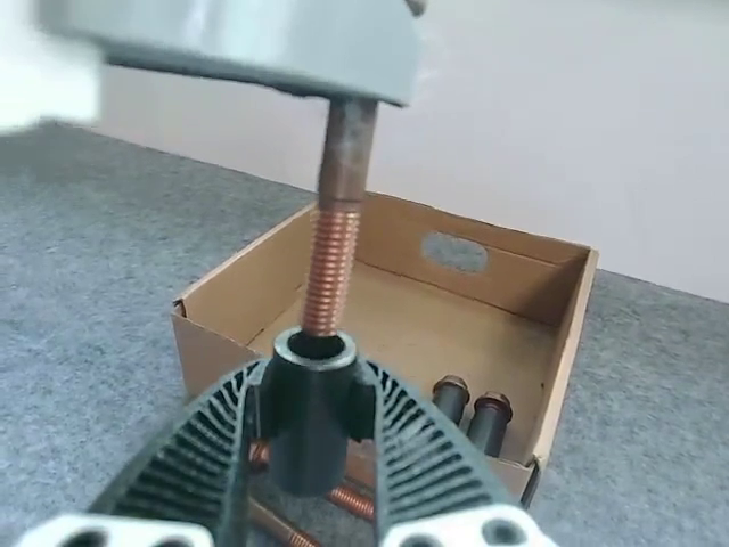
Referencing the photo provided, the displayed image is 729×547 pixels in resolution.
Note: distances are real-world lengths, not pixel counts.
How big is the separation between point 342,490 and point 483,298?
0.179m

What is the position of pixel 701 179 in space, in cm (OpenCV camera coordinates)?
(24.1, -6.2, 36.5)

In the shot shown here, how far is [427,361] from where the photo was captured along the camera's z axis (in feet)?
1.072

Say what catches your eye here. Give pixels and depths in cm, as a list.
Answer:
- black sleeve (304,429): 11.7 cm

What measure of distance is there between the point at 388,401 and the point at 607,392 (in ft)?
0.825

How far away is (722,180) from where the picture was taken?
1.177 feet

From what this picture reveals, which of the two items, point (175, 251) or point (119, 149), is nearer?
point (175, 251)

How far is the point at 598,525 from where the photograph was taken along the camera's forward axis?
9.40 inches

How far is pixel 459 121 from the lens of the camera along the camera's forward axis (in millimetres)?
421

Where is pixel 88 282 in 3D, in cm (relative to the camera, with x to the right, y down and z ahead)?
(-19.2, 1.0, 36.8)

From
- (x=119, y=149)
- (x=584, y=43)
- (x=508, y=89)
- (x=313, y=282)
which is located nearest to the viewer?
(x=313, y=282)

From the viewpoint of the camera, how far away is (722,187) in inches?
14.21

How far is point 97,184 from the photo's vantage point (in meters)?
0.505

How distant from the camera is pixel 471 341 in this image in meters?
0.345

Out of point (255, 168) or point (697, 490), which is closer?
point (697, 490)

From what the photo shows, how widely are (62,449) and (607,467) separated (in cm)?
27.4

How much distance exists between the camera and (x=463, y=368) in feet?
1.060

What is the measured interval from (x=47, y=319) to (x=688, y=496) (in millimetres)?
379
